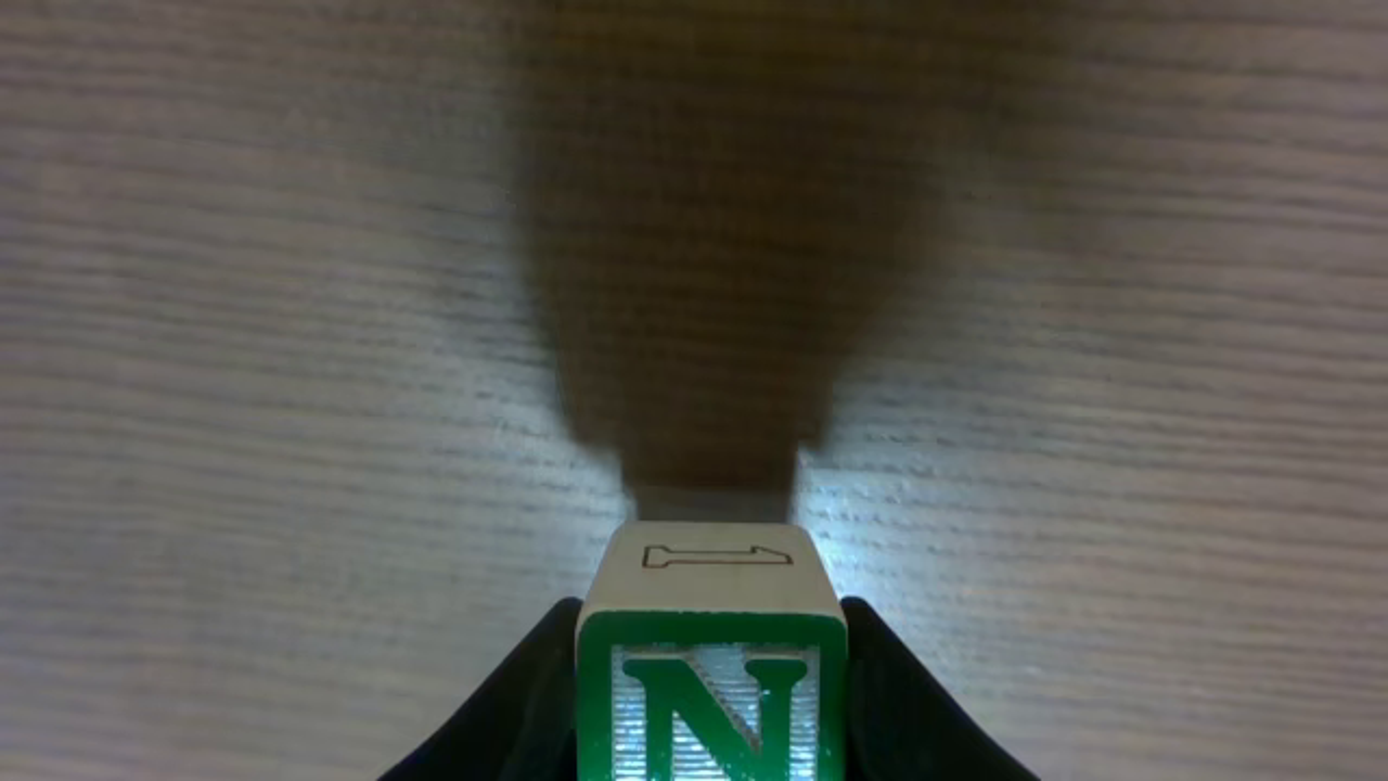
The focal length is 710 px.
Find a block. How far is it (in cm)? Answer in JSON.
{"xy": [710, 619], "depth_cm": 7.4}
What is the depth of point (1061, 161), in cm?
9.5
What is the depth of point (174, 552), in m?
0.12
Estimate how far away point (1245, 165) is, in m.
0.09
